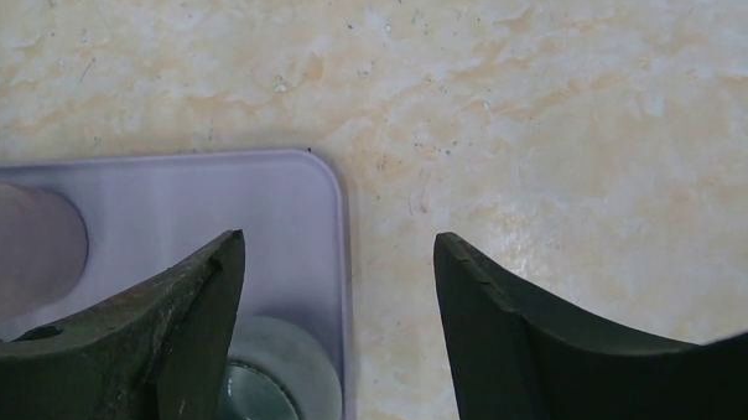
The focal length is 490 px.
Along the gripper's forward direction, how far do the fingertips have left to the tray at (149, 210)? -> 117 millimeters
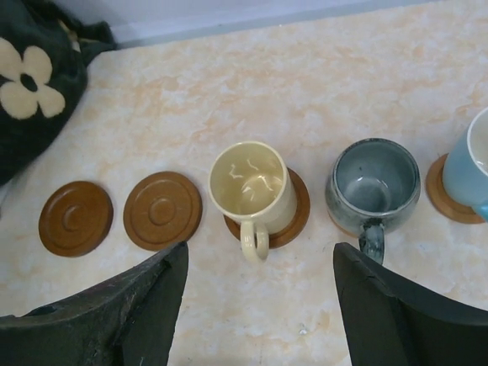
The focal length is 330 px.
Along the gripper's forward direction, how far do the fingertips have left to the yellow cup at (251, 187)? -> 200 millimeters
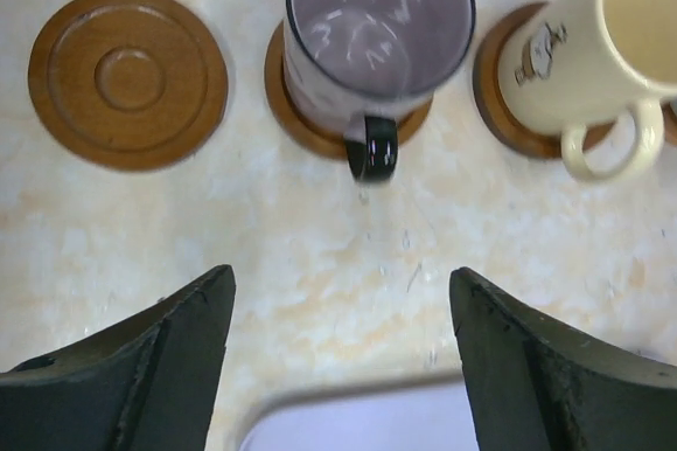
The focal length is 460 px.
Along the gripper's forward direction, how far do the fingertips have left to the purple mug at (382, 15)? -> 183 millimeters
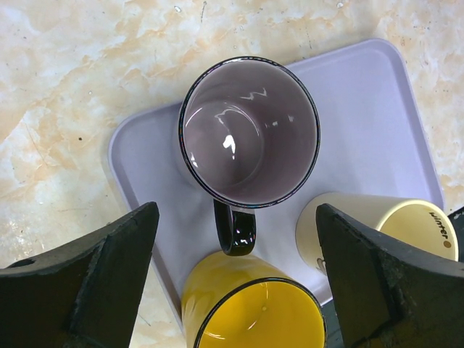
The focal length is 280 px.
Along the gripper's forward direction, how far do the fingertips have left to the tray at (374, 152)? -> 129 millimeters
